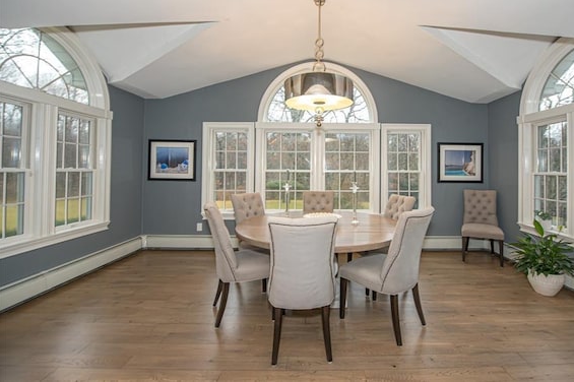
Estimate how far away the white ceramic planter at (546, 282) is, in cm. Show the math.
Edge pixels: (527, 278), (565, 281)
Physical size: about 38.5 cm
Apparent size = sqrt((565 - 527)^2 + (281 - 278)^2) = 38 px
Focal length: about 300 px
Distance from the camera = focal length * physical size / apparent size = 300 * 38.5 / 38 = 303.9 cm
